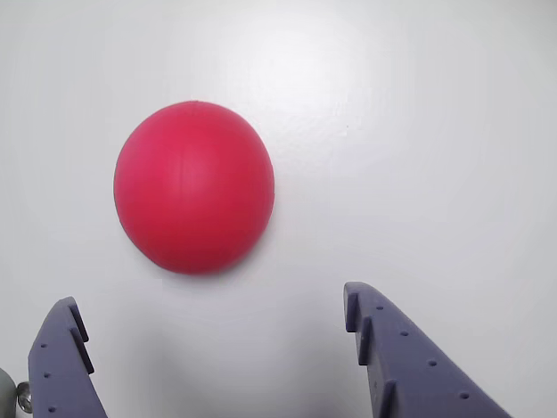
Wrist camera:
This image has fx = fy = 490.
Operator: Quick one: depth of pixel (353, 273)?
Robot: Estimated at 21.9 centimeters.
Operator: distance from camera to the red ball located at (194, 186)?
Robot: Roughly 16.3 centimeters from the viewpoint.
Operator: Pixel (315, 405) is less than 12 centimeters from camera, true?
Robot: No
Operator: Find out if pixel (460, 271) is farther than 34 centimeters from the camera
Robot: No
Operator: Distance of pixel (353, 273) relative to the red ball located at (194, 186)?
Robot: I'd say 9.1 centimeters.
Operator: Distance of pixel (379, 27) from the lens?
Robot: The camera is 21.6 centimeters from pixel (379, 27).
